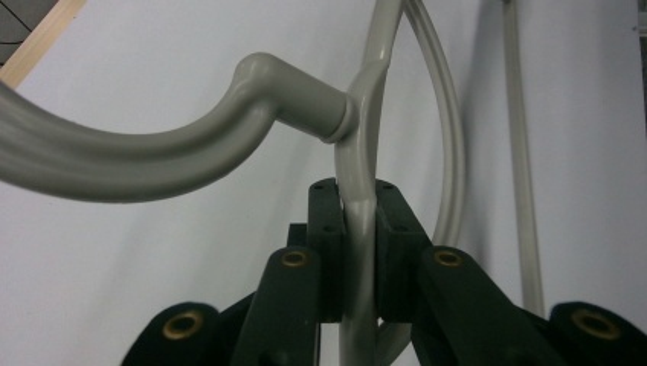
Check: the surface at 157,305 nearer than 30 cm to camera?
Yes
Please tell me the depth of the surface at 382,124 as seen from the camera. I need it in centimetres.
Roughly 21 cm from the viewpoint.
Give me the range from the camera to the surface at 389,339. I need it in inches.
Somewhere near 3 in.
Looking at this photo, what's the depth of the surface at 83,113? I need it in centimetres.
The camera is 28 cm from the surface at 83,113.
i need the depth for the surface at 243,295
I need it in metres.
It's about 0.18 m away.
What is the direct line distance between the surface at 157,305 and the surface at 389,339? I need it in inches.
About 6 in, straight-line.
